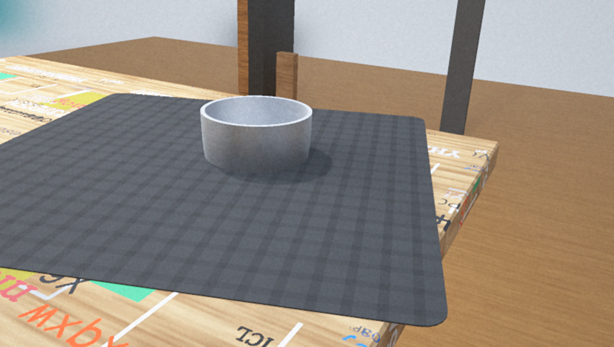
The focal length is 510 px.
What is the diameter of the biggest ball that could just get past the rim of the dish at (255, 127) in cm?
9.0
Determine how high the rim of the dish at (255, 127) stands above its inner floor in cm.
3.8
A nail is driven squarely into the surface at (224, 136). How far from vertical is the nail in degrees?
89
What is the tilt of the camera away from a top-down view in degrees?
67
